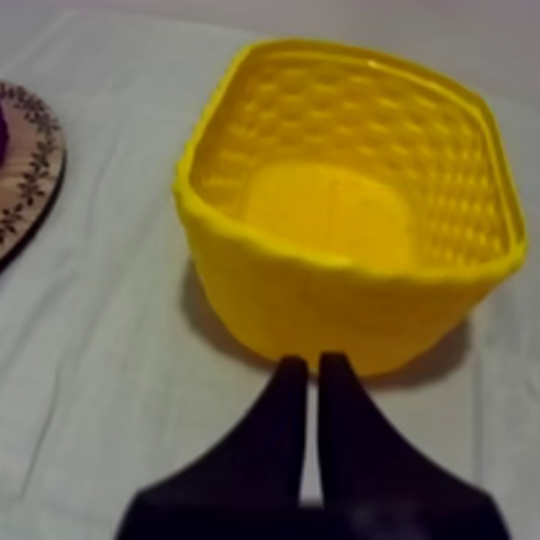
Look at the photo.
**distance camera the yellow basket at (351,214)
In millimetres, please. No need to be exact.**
The depth is 417 mm.

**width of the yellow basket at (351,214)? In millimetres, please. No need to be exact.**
That'd be about 170 mm.

